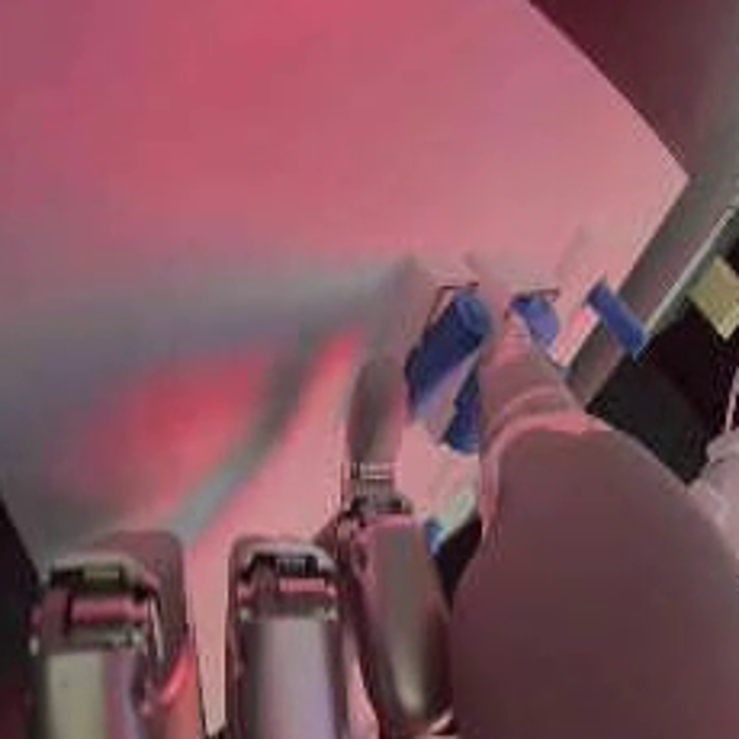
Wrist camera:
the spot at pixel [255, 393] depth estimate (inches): 4.7
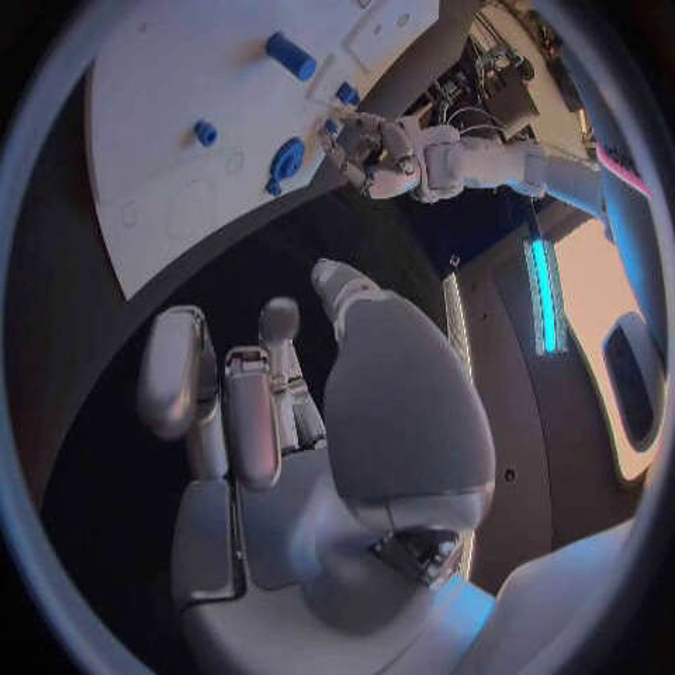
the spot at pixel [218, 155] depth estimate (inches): 5.2
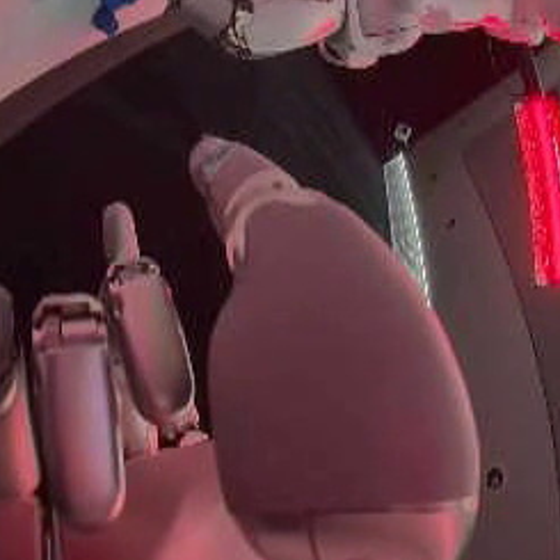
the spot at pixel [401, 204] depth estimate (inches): 104.1
